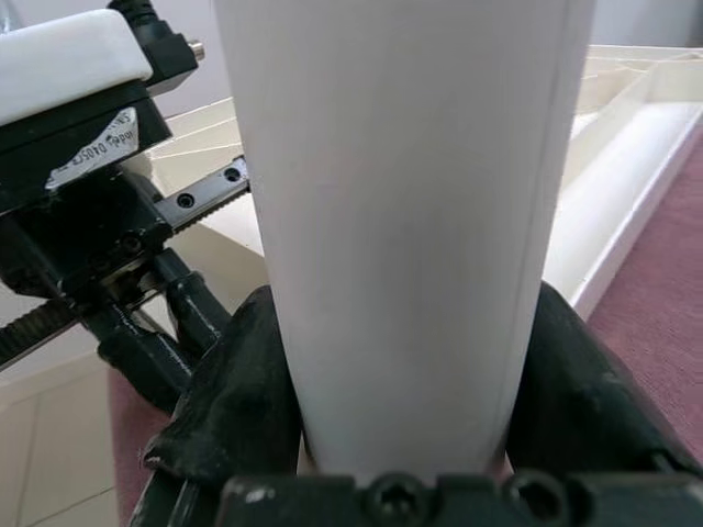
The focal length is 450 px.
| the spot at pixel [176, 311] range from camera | 13.7 centimeters |
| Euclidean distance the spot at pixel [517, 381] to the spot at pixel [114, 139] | 9.4 centimeters |
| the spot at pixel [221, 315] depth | 14.0 centimeters |
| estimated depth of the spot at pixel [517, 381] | 6.4 centimeters |
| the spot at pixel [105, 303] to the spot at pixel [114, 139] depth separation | 3.0 centimeters |
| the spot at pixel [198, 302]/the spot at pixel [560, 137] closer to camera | The spot at pixel [560, 137] |
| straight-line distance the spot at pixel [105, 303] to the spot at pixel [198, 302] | 2.5 centimeters |
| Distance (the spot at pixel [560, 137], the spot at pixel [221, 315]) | 11.2 centimeters |
